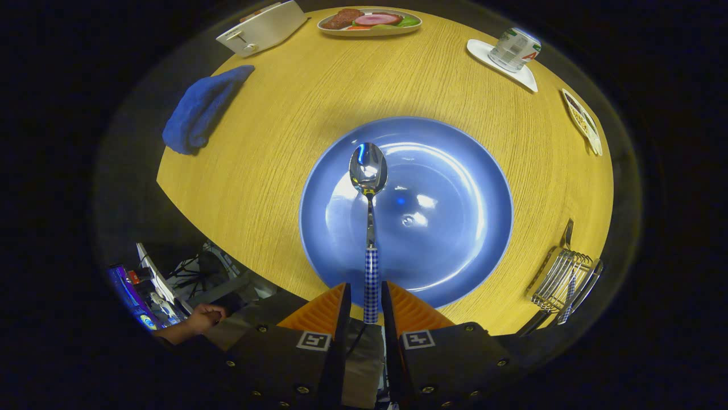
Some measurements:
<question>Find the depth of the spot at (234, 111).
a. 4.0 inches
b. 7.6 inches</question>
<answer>b</answer>
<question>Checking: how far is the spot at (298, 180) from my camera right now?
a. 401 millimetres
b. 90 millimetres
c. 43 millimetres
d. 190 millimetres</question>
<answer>d</answer>
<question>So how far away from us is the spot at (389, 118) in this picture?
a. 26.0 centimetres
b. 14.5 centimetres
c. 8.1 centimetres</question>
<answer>b</answer>
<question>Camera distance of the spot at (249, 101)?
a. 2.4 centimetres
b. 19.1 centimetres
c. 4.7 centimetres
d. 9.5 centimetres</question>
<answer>b</answer>
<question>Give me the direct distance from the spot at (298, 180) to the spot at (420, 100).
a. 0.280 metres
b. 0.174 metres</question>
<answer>b</answer>
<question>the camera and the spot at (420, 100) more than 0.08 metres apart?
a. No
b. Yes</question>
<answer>b</answer>
